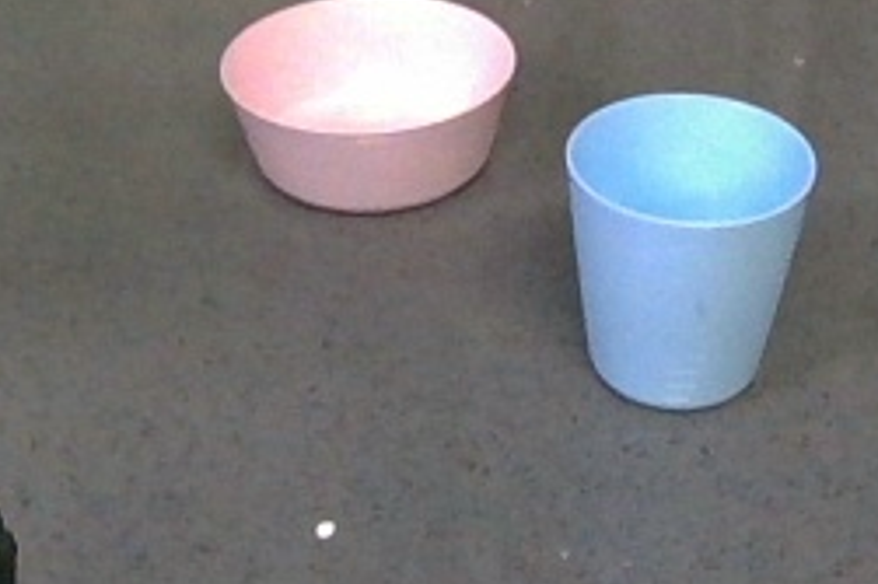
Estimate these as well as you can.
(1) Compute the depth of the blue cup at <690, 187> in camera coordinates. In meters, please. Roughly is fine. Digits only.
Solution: 0.48
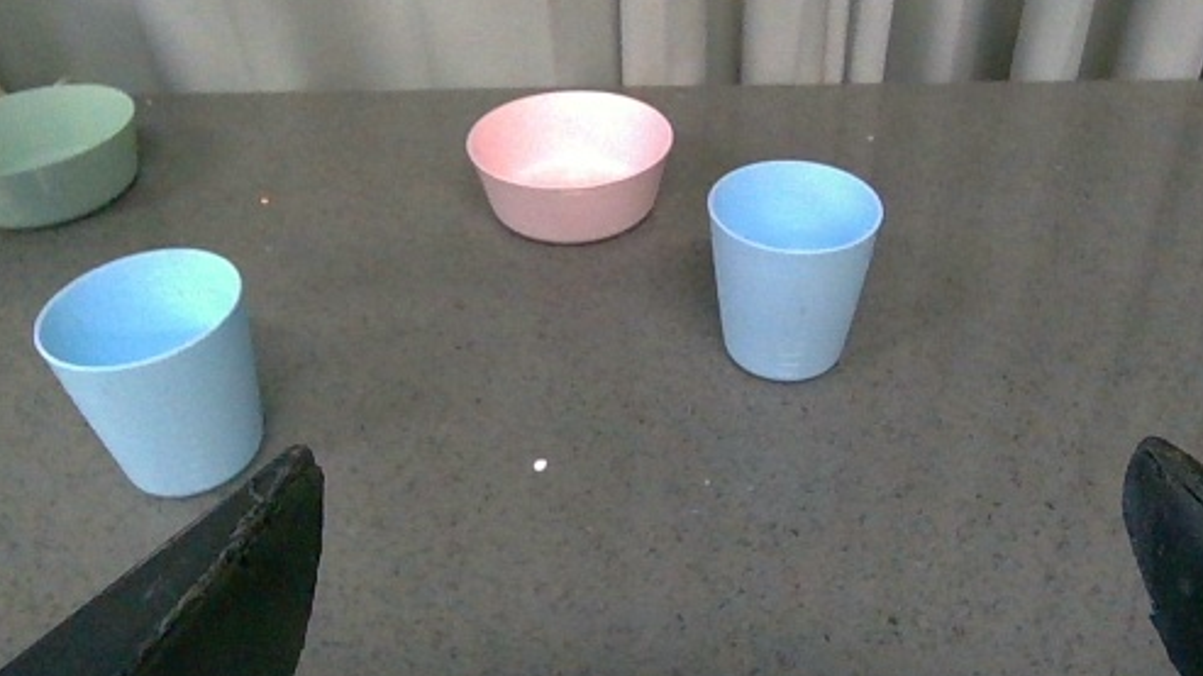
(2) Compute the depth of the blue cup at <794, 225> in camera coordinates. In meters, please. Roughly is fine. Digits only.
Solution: 0.48
